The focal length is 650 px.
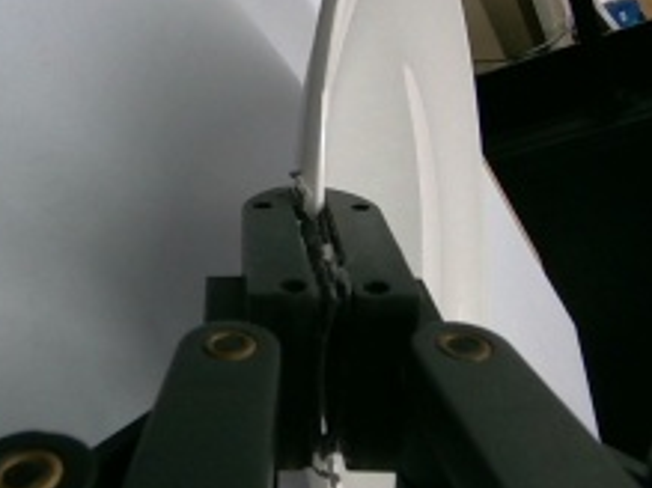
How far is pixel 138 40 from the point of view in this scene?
0.16 metres

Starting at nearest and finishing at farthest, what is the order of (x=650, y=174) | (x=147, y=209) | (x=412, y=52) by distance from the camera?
(x=147, y=209)
(x=412, y=52)
(x=650, y=174)

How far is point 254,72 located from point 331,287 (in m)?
0.15

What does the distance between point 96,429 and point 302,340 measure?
0.198 feet

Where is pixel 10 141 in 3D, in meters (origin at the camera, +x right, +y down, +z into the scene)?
(-0.060, -0.019, 0.117)

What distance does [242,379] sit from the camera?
0.218 feet

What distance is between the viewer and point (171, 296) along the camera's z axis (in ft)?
0.50

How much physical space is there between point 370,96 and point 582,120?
1288mm

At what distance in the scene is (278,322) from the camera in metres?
0.08

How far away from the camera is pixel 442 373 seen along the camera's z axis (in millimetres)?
70

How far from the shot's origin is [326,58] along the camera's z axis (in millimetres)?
145

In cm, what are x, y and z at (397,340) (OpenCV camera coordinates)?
(0.9, 1.2, 8.6)

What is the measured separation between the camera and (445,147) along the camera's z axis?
0.26m

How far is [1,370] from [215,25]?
141 mm

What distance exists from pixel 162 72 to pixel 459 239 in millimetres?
147

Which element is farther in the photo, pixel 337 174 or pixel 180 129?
pixel 337 174

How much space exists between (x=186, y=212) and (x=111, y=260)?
35 mm

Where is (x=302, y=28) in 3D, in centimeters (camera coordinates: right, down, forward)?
(-1.1, -9.8, 28.8)

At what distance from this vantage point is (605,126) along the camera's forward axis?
135.9 cm

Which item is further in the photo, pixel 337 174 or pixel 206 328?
pixel 337 174

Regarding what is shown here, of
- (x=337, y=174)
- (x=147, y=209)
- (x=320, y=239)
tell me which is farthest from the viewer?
(x=337, y=174)

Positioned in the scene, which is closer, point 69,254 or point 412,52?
point 69,254

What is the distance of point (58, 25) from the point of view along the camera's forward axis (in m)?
0.14
